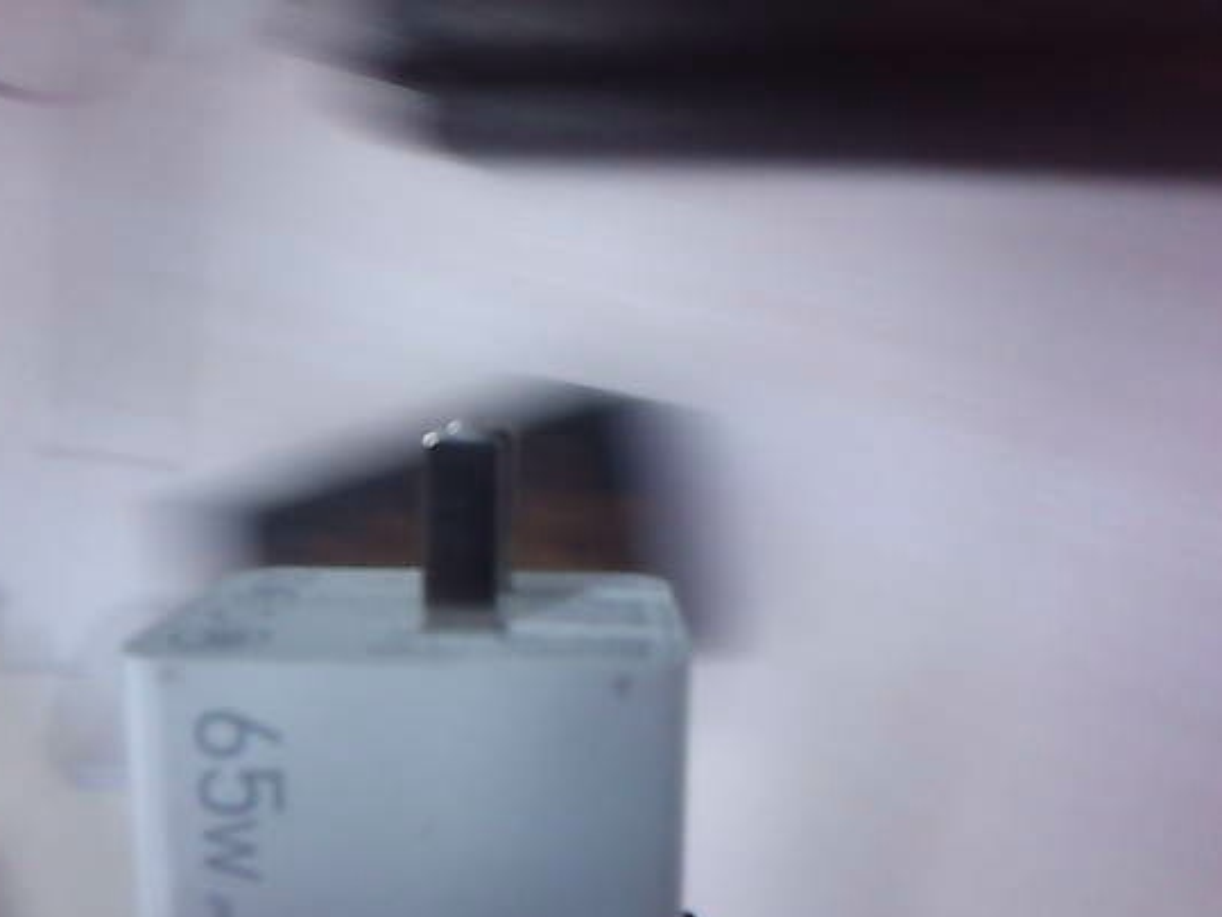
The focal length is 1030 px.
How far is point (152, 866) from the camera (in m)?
0.080
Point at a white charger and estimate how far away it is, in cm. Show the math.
Pixel: (408, 775)
Edge pixels: (132, 756), (682, 756)
Size in pixels = 682 - 132 = 550 px
True size ≈ 4.2 cm
Depth = focal length · true size / size in pixels = 1030 · 4.2 / 550 = 7.9 cm
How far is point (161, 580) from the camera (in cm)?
53.0
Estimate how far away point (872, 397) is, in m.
0.261
